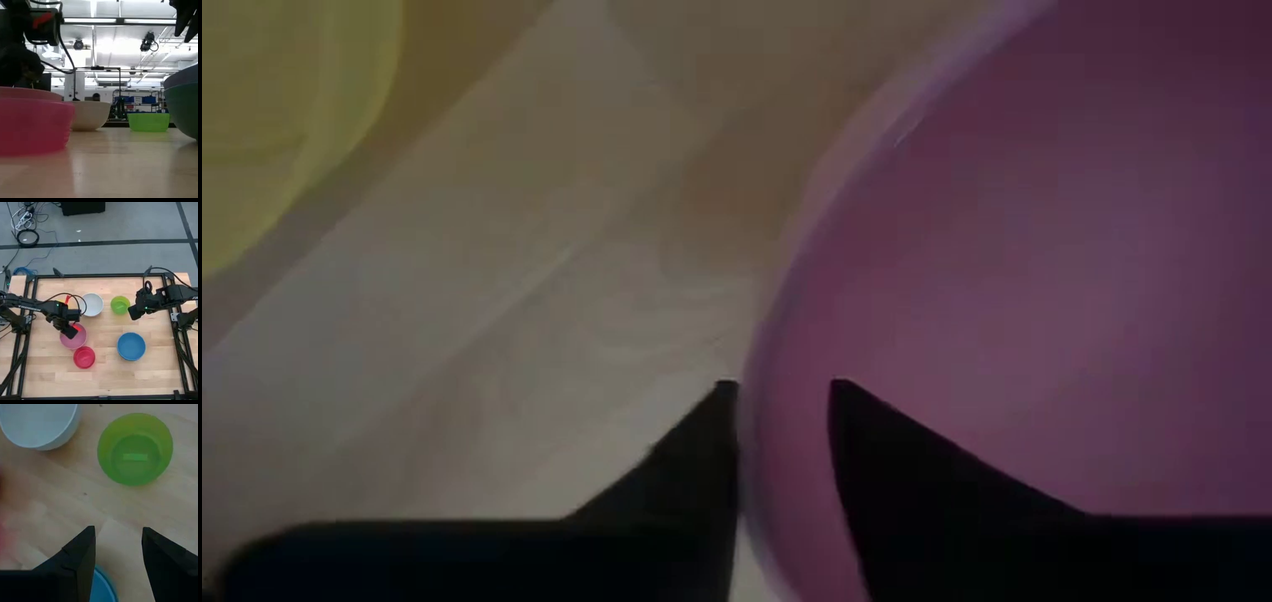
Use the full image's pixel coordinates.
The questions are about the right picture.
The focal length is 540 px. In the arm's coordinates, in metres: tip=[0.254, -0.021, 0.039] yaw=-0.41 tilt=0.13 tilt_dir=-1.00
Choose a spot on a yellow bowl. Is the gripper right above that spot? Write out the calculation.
Yellow bowl: at (271, 116)
Going straight down, the gripper lands at: (783, 378)
Gap right in the image ≈ -0.110 m
Gap up in the image ≈ 0.054 m
Image right, in the arm's axes = (cos(yaw), sin(yaw)) = (cos(-0.41), sin(-0.41)) = (0.917, -0.399)
Image up, in the arm's axes = (-sin(yaw), cos(yaw)) = (0.399, 0.917)
Move = gap right × image right + gap up × image up = -0.110 × (0.917, -0.399) + 0.054 × (0.399, 0.917) = (-0.079, 0.093) m
Goal = tip + move = (0.254, -0.021) + (-0.079, 0.093) = (0.175, 0.072) m
Distance to move = √((-0.079)² + 0.093²) = 0.122 m
Lined up (within 0.02 m)? 0.122 ≥ 0.02, so no
